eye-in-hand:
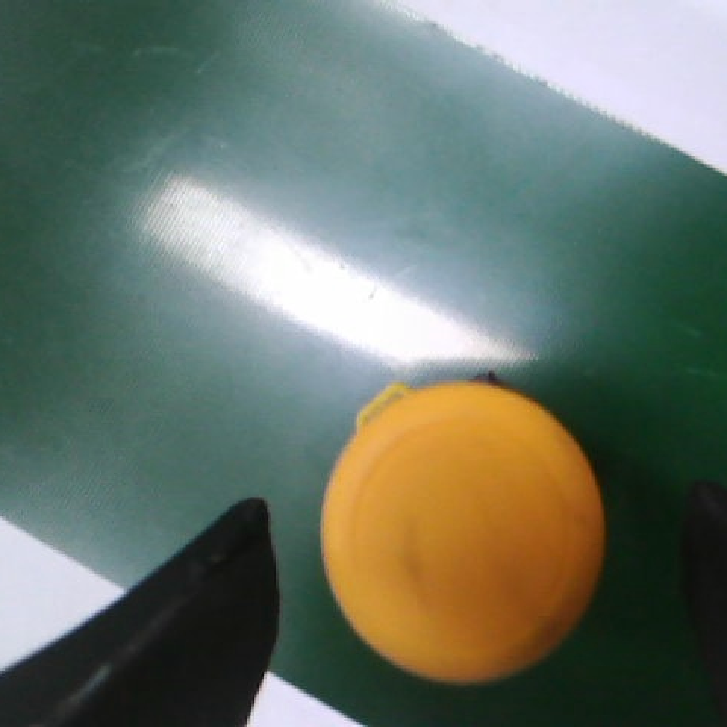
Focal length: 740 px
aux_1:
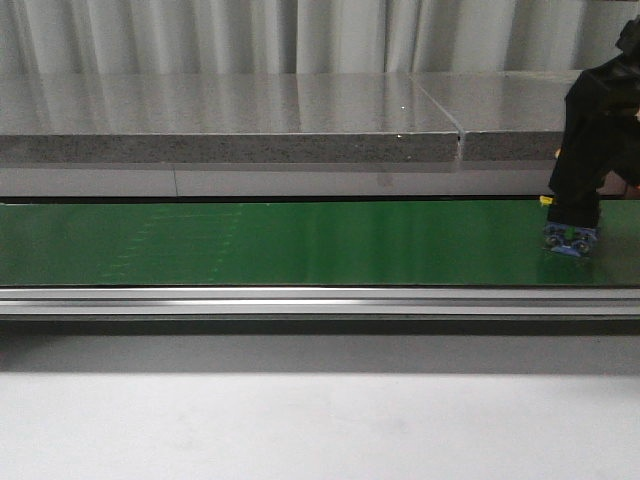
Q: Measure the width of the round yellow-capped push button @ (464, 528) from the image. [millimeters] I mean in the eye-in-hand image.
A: Something like 43 mm.
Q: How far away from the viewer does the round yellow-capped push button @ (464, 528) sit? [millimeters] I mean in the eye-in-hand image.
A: About 109 mm.
